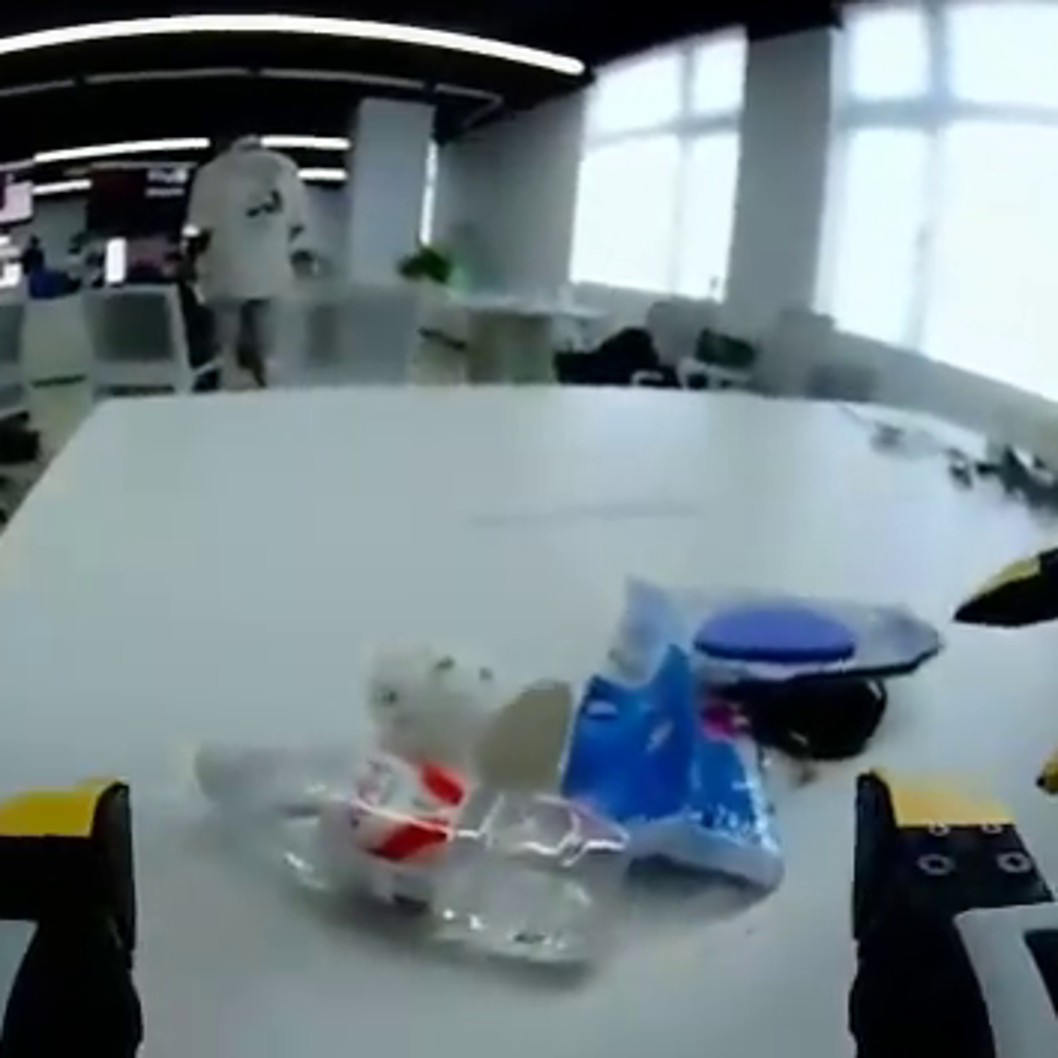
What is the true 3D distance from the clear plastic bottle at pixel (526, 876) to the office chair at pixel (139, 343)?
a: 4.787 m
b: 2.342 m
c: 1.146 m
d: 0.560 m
b
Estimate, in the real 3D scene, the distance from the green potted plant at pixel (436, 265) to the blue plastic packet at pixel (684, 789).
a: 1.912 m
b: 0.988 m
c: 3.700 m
c
